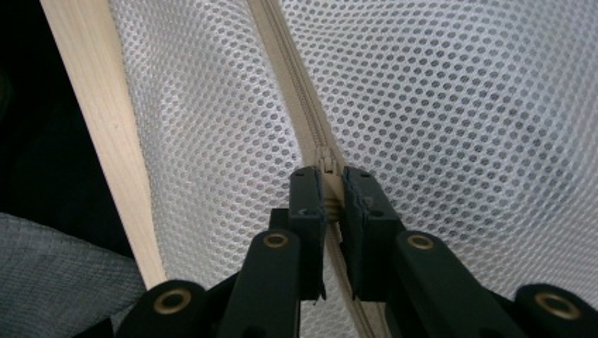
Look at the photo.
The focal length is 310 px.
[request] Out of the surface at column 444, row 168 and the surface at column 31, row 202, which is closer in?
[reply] surface at column 444, row 168
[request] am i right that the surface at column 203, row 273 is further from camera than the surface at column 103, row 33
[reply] No.
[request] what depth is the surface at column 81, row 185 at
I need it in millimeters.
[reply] 287
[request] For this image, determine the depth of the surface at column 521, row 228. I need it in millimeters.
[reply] 105
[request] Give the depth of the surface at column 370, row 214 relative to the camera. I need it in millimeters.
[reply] 76
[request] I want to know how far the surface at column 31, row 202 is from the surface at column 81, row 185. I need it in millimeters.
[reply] 43
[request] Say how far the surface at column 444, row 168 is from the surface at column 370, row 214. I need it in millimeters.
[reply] 48
